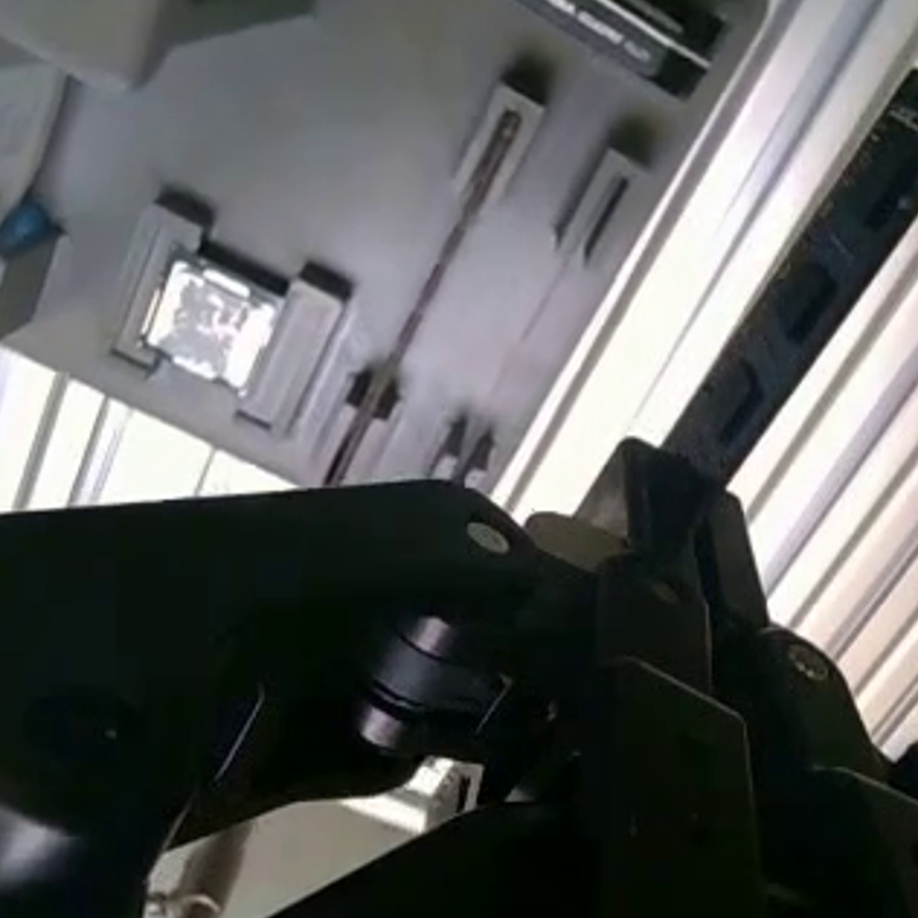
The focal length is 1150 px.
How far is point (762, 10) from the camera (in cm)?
33.8
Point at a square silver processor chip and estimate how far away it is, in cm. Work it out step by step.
Pixel: (210, 318)
Edges: (158, 296), (261, 348)
Size in the image = sqrt((261 - 158)^2 + (348 - 296)^2) = 115 px
Physical size ≈ 3.5 cm
Distance = focal length * physical size / size in the image = 1150 * 3.5 / 115 = 35.0 cm
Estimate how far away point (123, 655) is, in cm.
7.8
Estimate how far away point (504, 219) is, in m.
0.357
